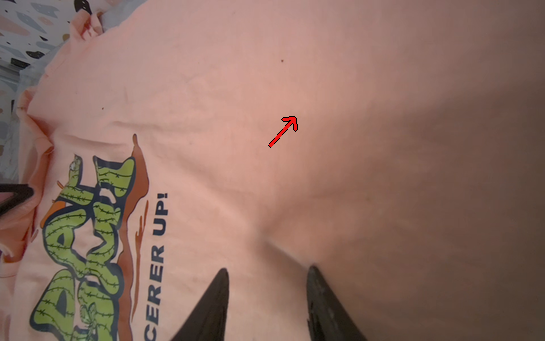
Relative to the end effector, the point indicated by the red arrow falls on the right.
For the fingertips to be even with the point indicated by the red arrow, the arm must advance 5.1 cm.
